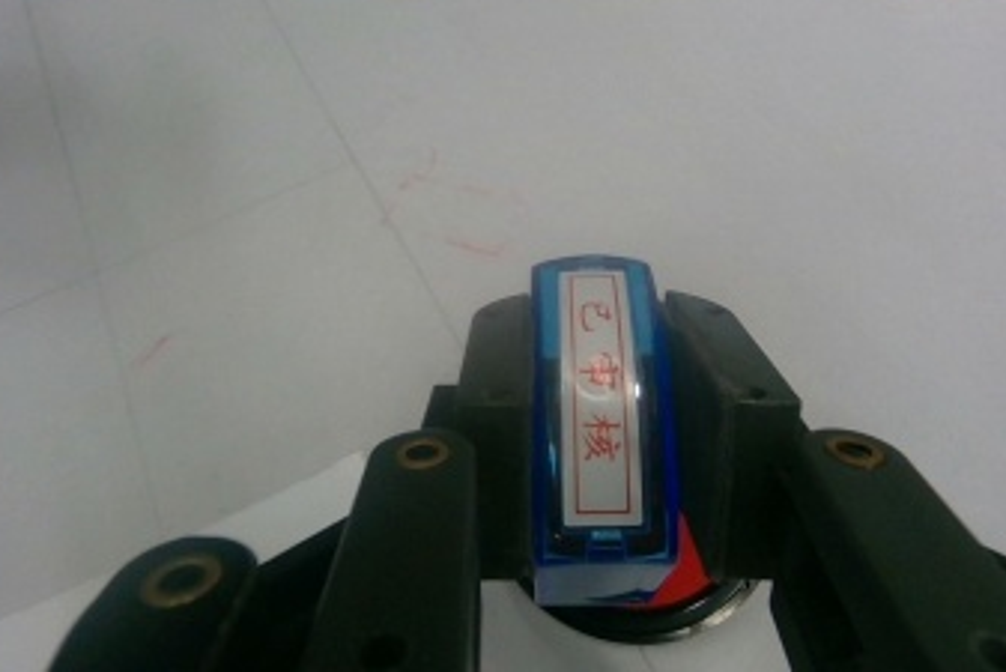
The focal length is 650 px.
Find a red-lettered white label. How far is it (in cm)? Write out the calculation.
Location: (598, 446)
Edges: (598, 272), (602, 523)
Size in the image = √((602 − 598)² + (523 − 272)²) = 251 px
Actual size ≈ 3.5 cm
Depth = focal length × actual size ÷ size in the image = 650 × 3.5 ÷ 251 = 9.1 cm
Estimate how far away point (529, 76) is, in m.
0.249
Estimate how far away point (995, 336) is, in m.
0.182
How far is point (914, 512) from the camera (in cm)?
6.1
